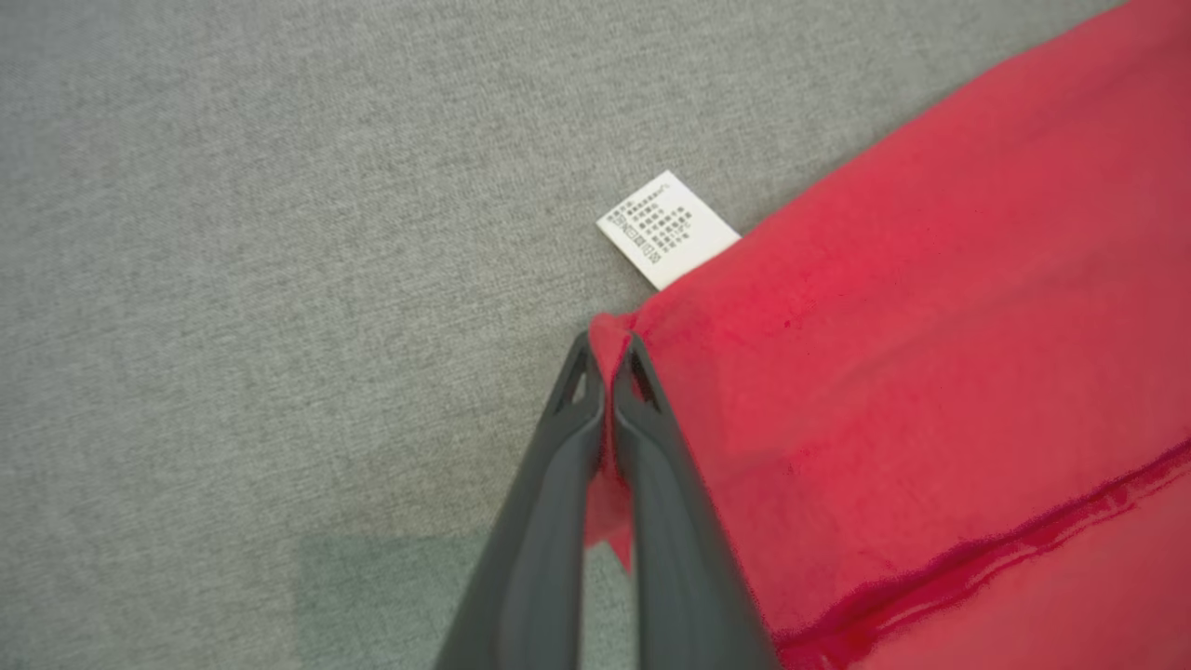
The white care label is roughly 1.1 inches across.
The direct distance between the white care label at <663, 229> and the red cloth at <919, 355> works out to 3.4 inches.
